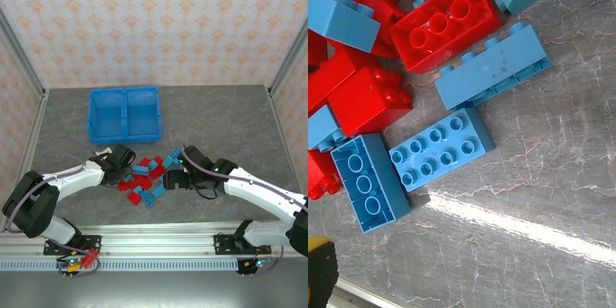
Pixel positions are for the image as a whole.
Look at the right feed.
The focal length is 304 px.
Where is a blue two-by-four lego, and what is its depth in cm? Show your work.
Pixel: (440, 146)
Opposite edges: (396, 169), (484, 125)
Apparent span = √((484 - 396)² + (169 - 125)²) = 98 px
Actual span ≈ 6.6 cm
Depth = focal length · actual span / apparent span = 304 · 6.6 / 98 = 20.5 cm
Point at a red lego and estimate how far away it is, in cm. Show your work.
Pixel: (446, 21)
Opposite edges: (428, 0), (460, 51)
Apparent span = √((460 - 428)² + (51 - 0)²) = 60 px
Actual span ≈ 3.5 cm
Depth = focal length · actual span / apparent span = 304 · 3.5 / 60 = 17.7 cm
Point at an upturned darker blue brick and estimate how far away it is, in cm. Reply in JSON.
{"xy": [372, 181], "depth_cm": 21.0}
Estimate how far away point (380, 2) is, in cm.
18.6
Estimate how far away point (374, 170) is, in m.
0.205
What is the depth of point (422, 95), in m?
0.215
